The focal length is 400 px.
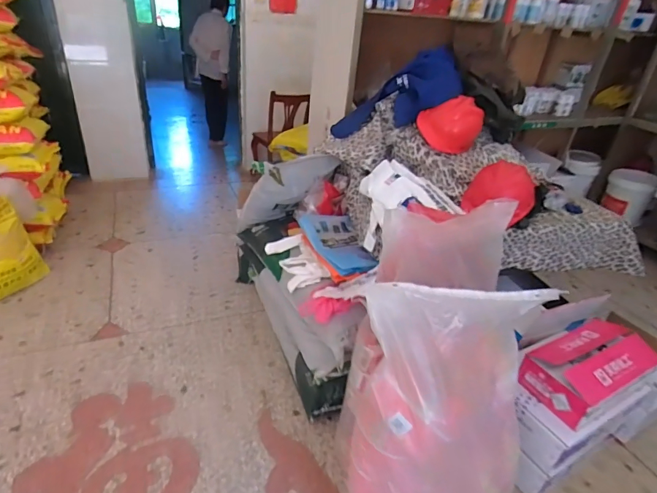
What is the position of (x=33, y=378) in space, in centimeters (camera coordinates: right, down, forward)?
(-109.6, 48.7, 143.4)

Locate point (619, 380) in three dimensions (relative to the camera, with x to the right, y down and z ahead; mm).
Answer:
(840, 388, 1214)

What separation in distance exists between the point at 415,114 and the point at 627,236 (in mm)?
847

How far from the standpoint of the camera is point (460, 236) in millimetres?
1144

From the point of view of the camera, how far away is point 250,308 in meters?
1.865

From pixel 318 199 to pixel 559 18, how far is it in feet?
5.717

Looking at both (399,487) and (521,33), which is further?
(521,33)

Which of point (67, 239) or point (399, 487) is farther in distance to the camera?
point (67, 239)

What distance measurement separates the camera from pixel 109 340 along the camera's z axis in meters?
1.624

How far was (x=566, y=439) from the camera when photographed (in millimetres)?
1164

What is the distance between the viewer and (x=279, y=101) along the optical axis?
2741 mm

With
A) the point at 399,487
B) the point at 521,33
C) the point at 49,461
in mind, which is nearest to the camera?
the point at 399,487

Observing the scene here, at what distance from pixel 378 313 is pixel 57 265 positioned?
1.863 meters

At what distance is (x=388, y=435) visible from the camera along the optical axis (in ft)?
2.975

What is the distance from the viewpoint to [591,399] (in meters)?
1.164

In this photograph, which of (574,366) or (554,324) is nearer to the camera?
(574,366)

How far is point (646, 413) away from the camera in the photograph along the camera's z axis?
140.5 cm

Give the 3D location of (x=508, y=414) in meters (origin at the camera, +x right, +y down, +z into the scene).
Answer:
(0.453, 0.424, 1.044)

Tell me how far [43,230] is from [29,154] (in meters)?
0.384

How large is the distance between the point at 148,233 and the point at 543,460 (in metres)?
2.106

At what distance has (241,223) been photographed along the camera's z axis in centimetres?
181.7

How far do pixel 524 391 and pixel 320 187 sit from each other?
1002mm

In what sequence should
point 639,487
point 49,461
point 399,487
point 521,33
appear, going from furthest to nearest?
point 521,33 > point 639,487 > point 49,461 > point 399,487
